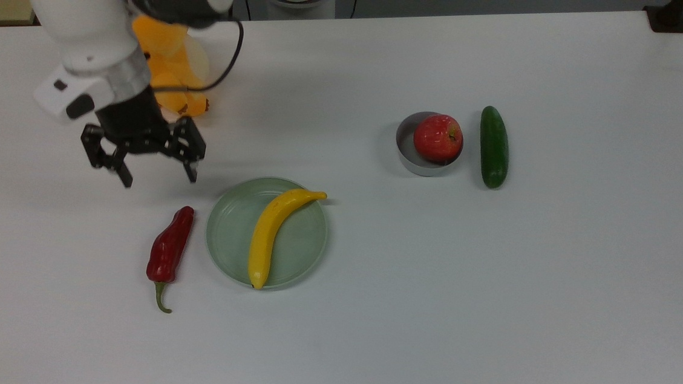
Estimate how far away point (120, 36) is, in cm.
57.8
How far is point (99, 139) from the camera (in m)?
0.703
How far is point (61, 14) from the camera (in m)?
0.529
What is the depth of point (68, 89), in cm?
58.1
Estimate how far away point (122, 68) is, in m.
0.592
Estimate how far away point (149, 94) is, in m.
0.655
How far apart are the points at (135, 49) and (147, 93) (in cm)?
5.9
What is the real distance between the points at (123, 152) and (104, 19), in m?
0.200
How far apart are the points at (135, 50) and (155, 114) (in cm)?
8.9
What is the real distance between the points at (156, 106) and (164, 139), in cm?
4.7
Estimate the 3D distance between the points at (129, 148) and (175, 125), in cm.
6.8
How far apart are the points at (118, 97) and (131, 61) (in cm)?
4.3
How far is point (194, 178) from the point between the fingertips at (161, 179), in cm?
5.1
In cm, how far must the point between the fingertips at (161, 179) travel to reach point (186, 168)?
5.6
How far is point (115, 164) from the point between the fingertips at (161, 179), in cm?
6.6
